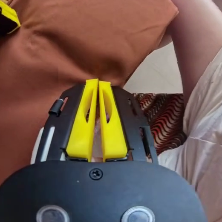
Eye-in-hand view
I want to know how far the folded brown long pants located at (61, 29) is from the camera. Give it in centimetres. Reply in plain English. I'd estimate 17.6 centimetres.
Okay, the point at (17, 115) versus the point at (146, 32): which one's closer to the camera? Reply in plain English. The nearer one is the point at (17, 115).
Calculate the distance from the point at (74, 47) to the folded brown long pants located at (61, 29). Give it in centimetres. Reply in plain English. Around 4.7 centimetres, point to point.
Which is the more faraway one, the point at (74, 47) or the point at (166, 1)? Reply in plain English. The point at (166, 1) is deeper.
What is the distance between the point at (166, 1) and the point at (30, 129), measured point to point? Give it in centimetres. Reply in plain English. They're about 45.5 centimetres apart.
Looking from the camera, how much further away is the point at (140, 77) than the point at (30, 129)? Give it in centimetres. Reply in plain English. The point at (140, 77) sits 86.7 centimetres further back.
